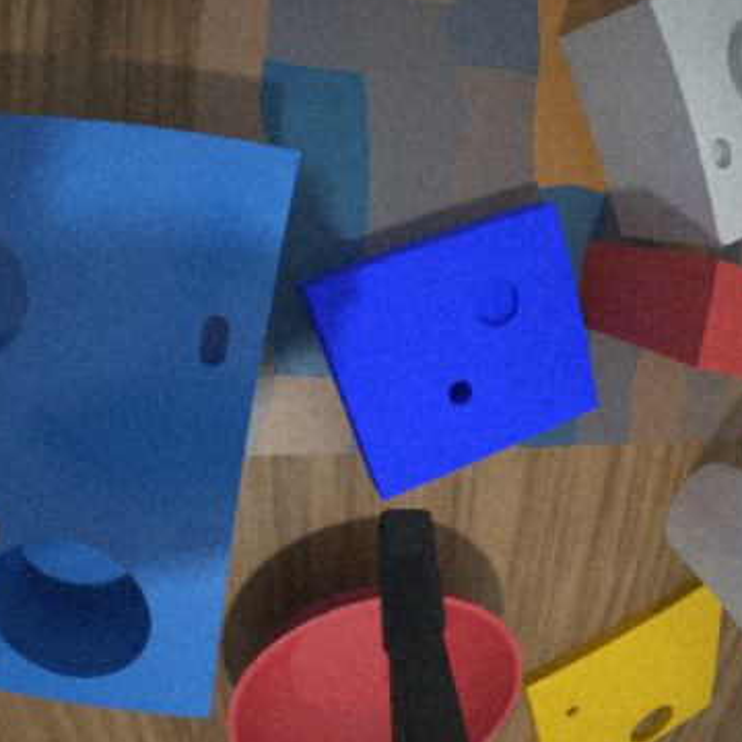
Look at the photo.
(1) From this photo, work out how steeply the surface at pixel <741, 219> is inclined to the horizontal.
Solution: 0 deg.
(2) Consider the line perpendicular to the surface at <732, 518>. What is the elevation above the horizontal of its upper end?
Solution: 7 deg.
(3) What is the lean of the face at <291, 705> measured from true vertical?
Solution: 53 deg.
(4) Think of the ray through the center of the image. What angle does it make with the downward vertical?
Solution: 20 deg.
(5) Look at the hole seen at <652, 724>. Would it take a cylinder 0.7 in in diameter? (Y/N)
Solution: Y.
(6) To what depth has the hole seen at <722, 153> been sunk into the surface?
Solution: 0.2 in.
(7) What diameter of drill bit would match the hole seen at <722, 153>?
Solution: 0.4 in.
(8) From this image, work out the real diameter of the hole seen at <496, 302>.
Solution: 0.7 in.
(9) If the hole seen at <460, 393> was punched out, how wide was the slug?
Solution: 0.3 in.
